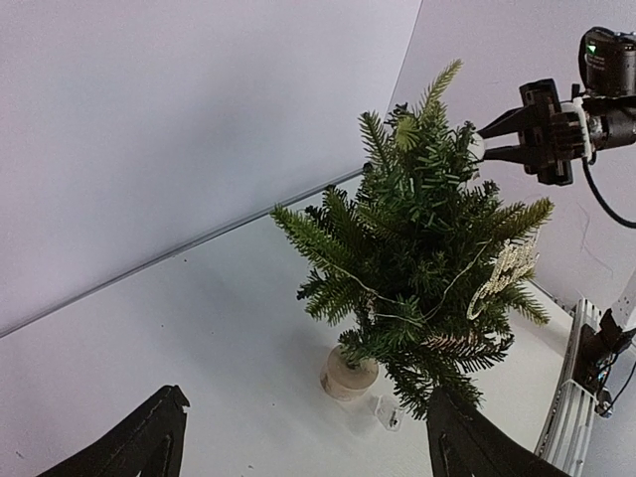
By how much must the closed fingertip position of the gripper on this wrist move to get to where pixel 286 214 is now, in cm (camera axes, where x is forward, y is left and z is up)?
(14.1, 1.5, 6.6)

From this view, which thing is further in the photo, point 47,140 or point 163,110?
point 163,110

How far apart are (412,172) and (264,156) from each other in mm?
469

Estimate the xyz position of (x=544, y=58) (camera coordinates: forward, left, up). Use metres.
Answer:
(0.558, -0.524, 0.390)

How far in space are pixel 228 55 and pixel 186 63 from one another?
70 millimetres

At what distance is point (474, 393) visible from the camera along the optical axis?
10.49 inches

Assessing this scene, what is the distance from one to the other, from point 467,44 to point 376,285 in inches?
28.97

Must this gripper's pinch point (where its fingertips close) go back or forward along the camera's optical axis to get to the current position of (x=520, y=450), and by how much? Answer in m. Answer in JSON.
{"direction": "back", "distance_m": 0.039}

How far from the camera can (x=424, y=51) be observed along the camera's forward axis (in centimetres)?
75.3

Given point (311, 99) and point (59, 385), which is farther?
point (311, 99)

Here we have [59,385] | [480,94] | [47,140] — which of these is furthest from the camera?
[480,94]

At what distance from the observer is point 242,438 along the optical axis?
377mm

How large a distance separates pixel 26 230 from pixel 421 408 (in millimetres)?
518

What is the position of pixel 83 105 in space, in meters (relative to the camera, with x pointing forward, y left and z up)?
(0.339, 0.282, 0.159)

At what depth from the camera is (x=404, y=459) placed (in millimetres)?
385

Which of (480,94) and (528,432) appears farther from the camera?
(480,94)

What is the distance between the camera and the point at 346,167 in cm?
92.6

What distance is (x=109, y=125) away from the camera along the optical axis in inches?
15.08

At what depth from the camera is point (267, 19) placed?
0.457 m

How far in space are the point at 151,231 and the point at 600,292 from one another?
105.6cm

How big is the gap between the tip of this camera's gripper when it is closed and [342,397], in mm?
391

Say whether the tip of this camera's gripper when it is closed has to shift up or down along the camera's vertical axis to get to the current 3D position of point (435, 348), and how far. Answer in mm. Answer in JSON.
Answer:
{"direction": "down", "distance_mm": 59}

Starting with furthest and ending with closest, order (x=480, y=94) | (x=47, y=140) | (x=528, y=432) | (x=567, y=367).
(x=480, y=94)
(x=567, y=367)
(x=528, y=432)
(x=47, y=140)

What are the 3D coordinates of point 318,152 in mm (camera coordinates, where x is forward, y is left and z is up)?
(785, -22, 190)

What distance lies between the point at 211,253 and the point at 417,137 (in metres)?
0.485

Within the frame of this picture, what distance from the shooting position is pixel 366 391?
1.518 feet

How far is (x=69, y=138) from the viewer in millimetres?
346
